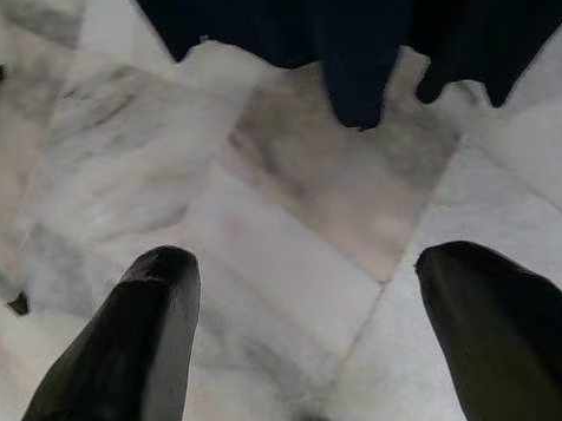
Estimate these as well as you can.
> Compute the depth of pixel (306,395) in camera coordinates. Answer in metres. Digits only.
0.639
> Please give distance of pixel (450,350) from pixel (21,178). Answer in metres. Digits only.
0.883
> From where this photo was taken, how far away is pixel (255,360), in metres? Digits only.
0.663
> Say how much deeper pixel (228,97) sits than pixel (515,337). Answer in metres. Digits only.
0.702
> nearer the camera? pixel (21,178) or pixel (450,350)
pixel (450,350)
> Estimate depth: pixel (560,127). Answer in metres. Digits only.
0.655
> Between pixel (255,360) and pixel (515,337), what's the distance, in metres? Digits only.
0.627
